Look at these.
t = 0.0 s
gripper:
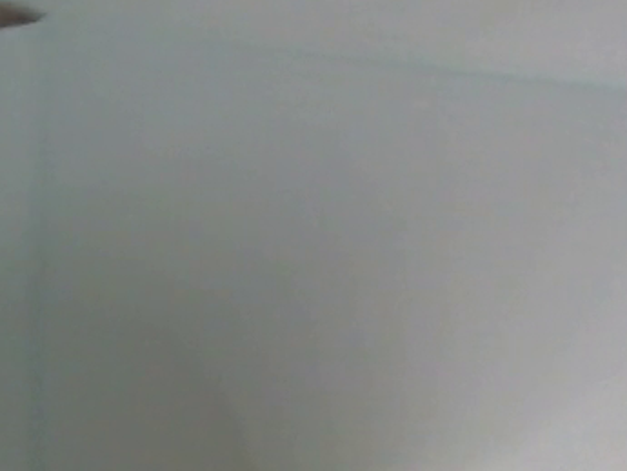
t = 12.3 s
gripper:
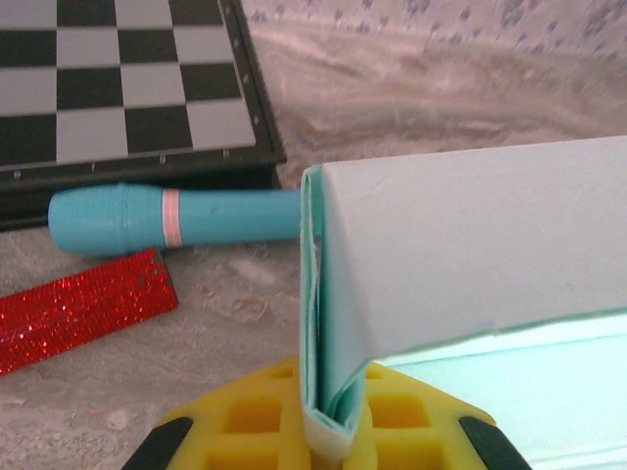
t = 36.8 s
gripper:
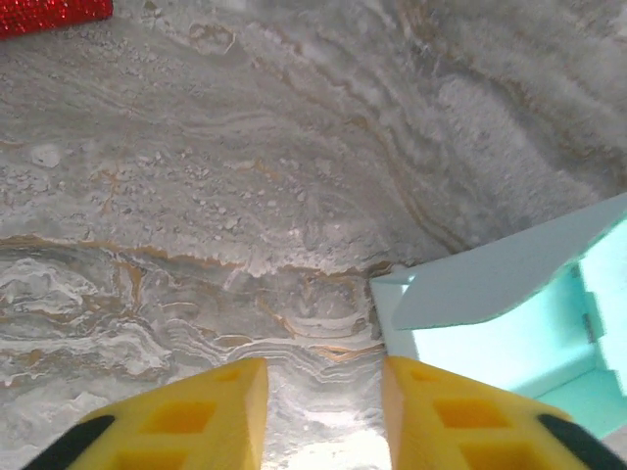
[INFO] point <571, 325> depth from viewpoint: 24.6 centimeters.
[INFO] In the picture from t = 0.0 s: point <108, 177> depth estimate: 13.4 centimeters.
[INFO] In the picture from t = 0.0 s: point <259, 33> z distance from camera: 14.1 centimeters.
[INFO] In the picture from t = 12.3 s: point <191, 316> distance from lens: 24.2 centimeters.
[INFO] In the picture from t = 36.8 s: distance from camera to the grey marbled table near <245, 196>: 18.9 centimeters.
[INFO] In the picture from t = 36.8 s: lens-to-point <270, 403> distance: 18.5 centimeters.
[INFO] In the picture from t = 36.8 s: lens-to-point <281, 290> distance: 19.1 centimeters.
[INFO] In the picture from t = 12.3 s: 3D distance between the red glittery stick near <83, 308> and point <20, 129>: 12.5 centimeters.
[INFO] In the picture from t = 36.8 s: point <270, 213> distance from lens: 19.3 centimeters.
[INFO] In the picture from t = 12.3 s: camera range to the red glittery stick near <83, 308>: 19.8 centimeters.
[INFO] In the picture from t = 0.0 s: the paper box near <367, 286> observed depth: 13.9 centimeters.
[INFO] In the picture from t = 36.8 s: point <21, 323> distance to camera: 15.6 centimeters.
